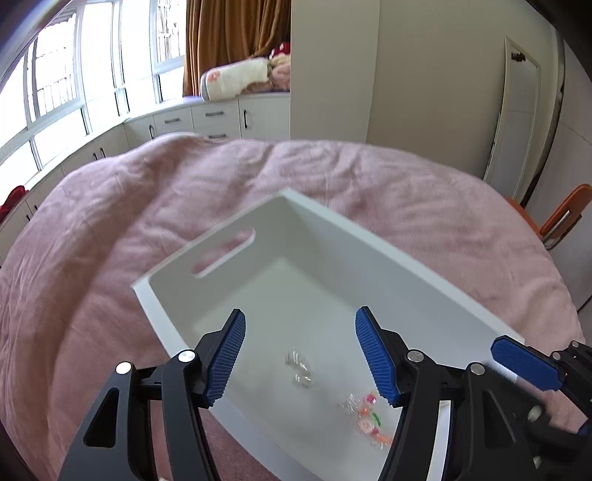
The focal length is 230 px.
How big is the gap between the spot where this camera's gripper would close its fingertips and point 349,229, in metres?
0.10

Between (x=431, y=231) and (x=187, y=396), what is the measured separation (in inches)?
15.27

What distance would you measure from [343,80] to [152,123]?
142.6 cm

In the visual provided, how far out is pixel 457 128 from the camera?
2.915 ft

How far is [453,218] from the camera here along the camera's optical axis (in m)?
0.36

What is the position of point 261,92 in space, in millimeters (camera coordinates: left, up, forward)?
(231, 1013, 1137)

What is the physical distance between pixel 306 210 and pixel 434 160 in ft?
4.10

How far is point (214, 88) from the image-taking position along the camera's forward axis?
1.07 metres

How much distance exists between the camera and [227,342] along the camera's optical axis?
9.0 centimetres

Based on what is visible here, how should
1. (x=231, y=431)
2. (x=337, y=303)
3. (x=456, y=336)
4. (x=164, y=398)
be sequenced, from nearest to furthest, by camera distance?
(x=164, y=398) < (x=231, y=431) < (x=456, y=336) < (x=337, y=303)

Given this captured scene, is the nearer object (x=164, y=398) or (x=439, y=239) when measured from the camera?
(x=164, y=398)

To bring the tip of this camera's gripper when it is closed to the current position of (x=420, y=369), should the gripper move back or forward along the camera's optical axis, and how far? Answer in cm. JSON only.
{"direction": "back", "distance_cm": 6.6}

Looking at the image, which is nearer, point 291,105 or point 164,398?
point 164,398

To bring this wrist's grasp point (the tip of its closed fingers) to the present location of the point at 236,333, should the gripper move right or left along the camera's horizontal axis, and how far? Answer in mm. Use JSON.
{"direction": "left", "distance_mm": 29}

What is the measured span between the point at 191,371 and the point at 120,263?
0.29m

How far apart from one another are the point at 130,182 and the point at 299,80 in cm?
87.3

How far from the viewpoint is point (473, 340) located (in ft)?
0.48

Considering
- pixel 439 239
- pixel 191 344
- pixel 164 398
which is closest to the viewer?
pixel 164 398

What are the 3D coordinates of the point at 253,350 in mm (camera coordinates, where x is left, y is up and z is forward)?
(47, -100, 220)

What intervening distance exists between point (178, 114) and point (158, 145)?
1163mm

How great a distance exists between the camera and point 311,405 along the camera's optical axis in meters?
0.18

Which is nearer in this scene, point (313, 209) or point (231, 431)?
point (231, 431)

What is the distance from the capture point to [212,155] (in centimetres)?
50.7

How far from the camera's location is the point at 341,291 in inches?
10.00

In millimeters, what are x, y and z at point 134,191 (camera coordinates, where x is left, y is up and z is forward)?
(330, 130, 359)

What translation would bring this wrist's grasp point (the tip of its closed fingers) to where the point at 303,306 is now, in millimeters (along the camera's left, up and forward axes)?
(-6, -25, 127)

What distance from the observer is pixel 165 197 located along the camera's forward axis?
370 millimetres
